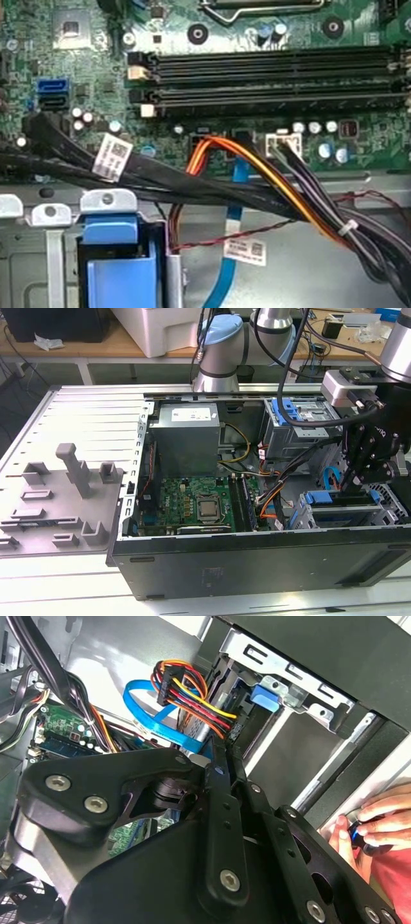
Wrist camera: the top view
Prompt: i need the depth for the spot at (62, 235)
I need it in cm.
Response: 16.5 centimetres

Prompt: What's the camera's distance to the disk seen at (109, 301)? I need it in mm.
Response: 161 millimetres

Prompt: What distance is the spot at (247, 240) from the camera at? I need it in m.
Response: 0.270 metres

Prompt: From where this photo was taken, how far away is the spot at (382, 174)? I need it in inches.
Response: 12.9 inches

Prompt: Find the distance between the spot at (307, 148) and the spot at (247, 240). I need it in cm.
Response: 7.1 centimetres

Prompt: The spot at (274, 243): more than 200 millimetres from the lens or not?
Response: Yes

